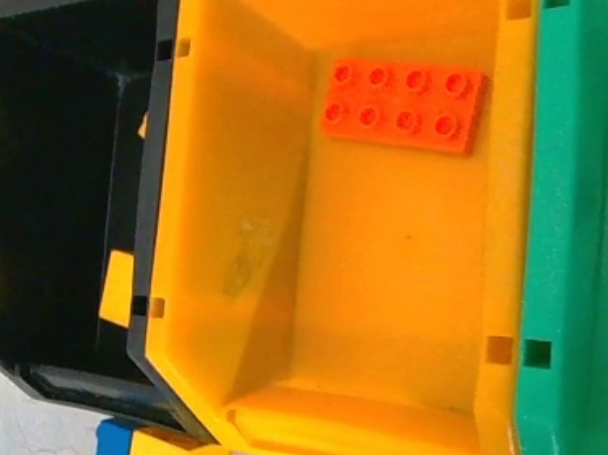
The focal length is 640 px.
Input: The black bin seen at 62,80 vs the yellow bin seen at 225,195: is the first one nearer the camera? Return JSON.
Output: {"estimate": false}
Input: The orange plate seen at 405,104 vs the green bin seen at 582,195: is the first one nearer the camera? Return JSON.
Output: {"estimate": false}
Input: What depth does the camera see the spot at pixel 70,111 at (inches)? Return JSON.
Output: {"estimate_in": 12.6}
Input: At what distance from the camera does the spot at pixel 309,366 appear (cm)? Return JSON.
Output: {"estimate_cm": 26.7}
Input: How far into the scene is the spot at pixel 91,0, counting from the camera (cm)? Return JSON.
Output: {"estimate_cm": 25.3}
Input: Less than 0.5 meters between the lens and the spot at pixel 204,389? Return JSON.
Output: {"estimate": true}
